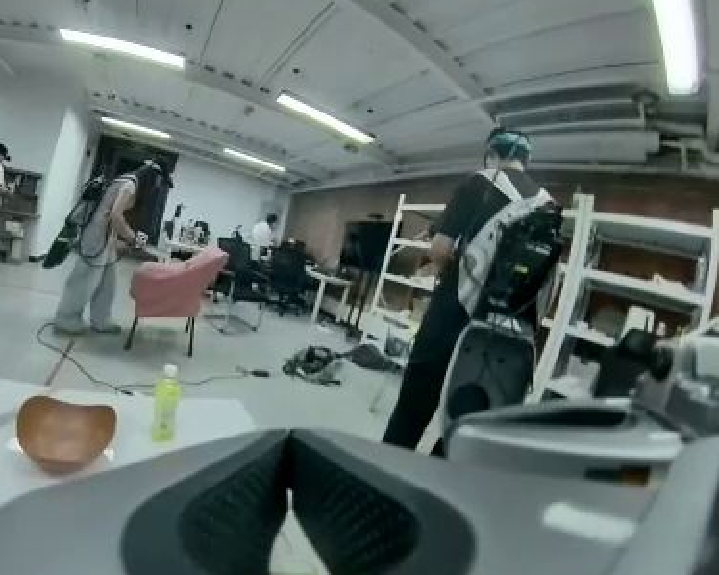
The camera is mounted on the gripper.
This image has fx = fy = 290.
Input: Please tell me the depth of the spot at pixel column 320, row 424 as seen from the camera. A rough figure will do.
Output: 67 in
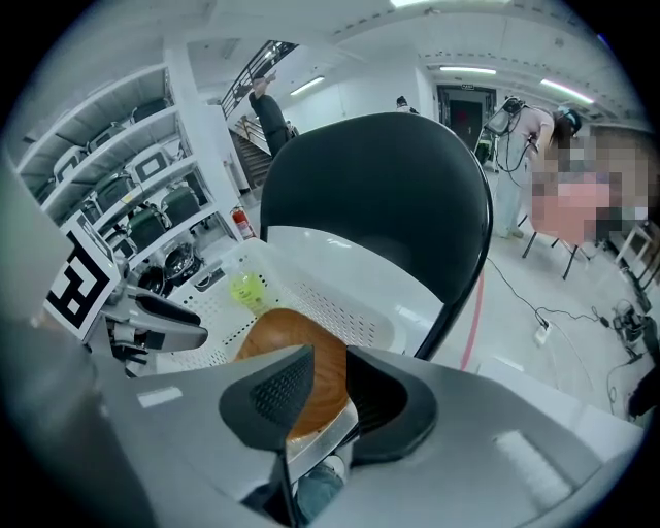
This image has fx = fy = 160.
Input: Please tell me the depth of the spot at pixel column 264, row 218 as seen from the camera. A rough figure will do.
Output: 14 in
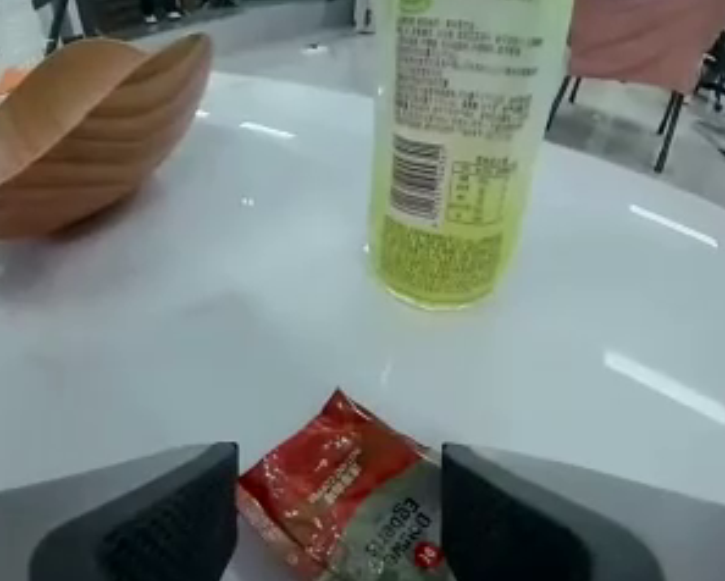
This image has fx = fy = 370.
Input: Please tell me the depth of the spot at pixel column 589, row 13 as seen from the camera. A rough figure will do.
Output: 40 in
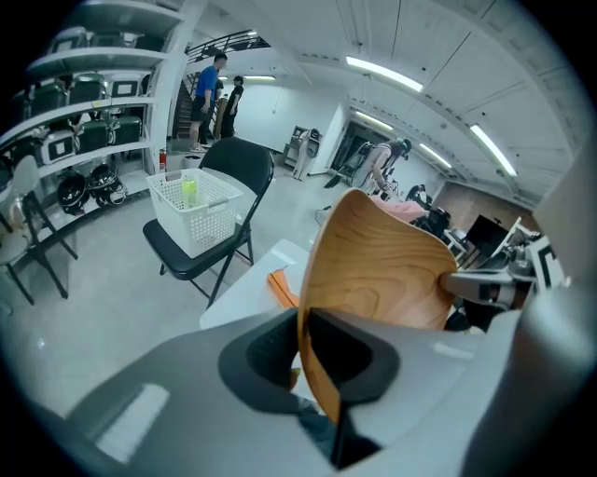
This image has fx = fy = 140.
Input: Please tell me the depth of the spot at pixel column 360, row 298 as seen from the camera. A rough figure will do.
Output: 6 in
